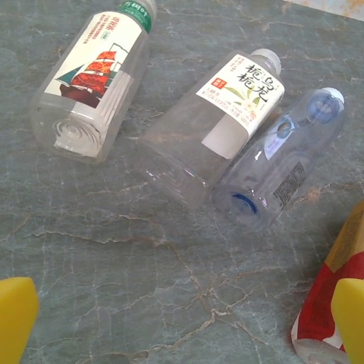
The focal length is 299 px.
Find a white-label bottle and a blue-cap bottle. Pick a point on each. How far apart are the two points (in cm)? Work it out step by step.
White-label bottle: at (223, 113), depth ≈ 24.8 cm
Blue-cap bottle: at (287, 159), depth ≈ 24.2 cm
Gap in the image plane ≈ 6.3 cm
Depth gap = 24.8 - 24.2 = 0.6 cm
Straight-line distance = √(gap in the image plane² + depth gap²) = √(6.3² + 0.6²) = 6.3 cm
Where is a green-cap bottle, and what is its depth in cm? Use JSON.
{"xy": [93, 80], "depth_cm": 21.6}
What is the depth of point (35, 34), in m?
0.319
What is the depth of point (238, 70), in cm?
27.8
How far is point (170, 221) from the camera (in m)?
0.248
